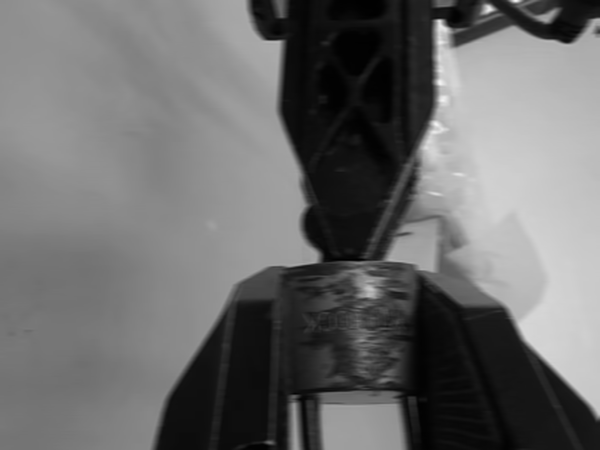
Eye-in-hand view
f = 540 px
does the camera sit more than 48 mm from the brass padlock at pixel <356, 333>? yep
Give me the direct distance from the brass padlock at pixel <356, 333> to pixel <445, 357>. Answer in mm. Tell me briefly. roughly 15 mm
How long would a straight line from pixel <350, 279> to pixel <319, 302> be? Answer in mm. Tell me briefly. 6 mm or so.
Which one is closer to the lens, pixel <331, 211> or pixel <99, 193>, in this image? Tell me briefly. Pixel <331, 211>, by the look of it.
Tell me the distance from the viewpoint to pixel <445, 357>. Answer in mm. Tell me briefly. Close to 77 mm.
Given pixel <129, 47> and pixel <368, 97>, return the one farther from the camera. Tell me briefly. Pixel <129, 47>.
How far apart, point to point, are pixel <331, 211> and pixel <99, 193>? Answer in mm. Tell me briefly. Straight line: 140 mm.
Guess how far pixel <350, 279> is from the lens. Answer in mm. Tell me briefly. Roughly 89 mm.
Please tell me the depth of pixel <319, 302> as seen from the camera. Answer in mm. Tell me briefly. Roughly 88 mm from the viewpoint.
